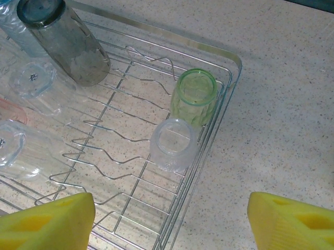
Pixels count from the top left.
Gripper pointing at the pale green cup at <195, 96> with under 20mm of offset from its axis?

nope

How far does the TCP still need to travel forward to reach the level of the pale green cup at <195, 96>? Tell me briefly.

About 197mm, forward only.

